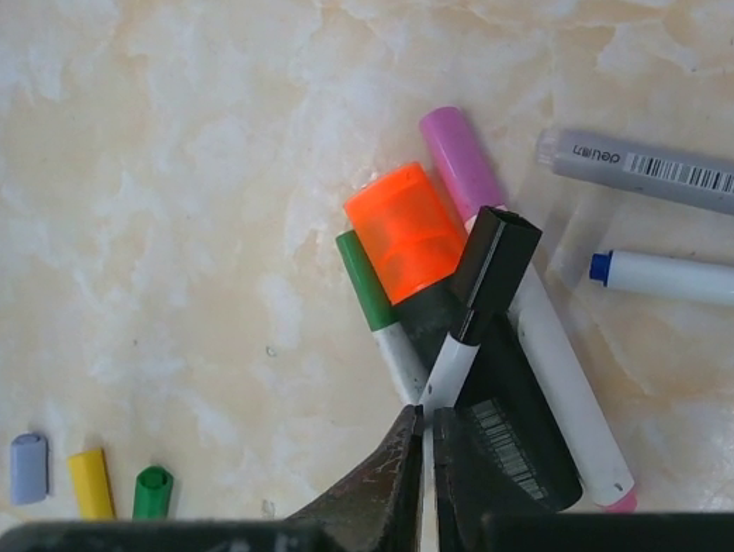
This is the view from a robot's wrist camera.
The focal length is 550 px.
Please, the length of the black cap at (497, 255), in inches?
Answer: I'd put the black cap at (497, 255) at 1.3 inches.
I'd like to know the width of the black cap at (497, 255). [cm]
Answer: Looks like 1.6 centimeters.
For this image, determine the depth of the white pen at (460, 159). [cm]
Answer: Close to 14.6 centimeters.
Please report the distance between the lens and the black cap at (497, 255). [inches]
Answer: Approximately 5.1 inches.
